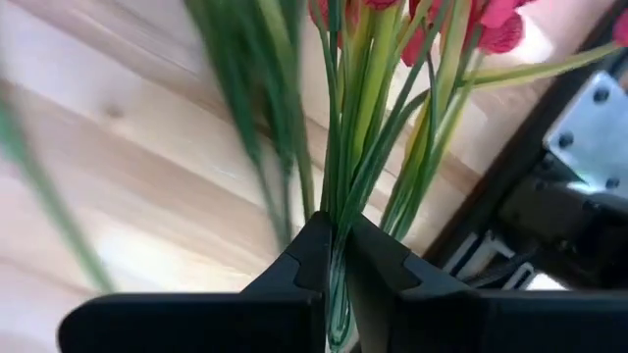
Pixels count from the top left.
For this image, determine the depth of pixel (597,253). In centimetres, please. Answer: about 14.4 centimetres
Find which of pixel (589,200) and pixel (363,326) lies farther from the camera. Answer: pixel (589,200)
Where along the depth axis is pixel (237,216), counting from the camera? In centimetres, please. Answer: about 18.5 centimetres
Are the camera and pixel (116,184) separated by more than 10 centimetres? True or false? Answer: true
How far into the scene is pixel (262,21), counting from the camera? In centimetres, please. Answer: about 15.4 centimetres
